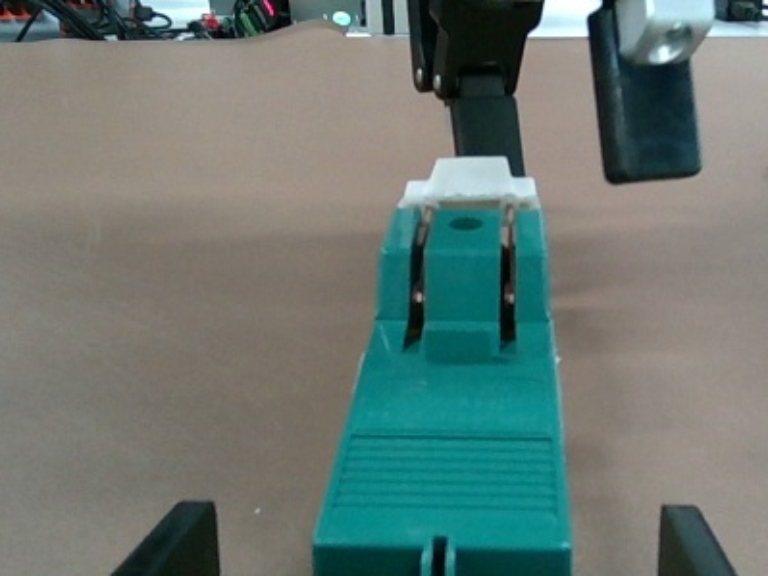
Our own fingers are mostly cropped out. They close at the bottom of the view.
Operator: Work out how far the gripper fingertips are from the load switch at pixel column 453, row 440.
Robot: Roughly 3.5 cm
